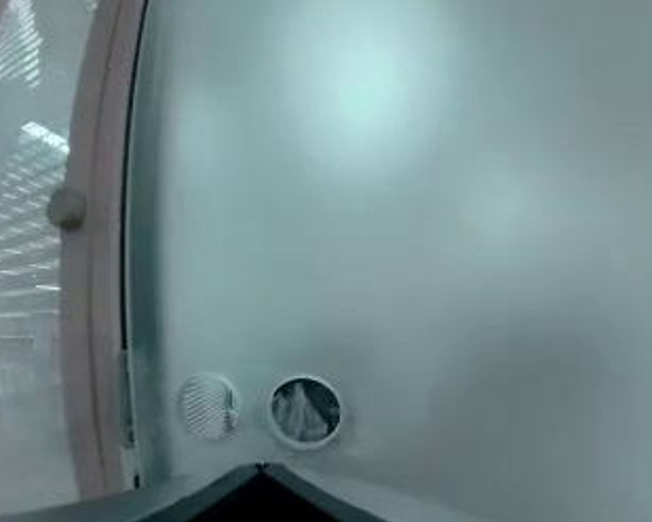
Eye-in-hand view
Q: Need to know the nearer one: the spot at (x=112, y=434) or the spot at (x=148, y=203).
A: The spot at (x=112, y=434)
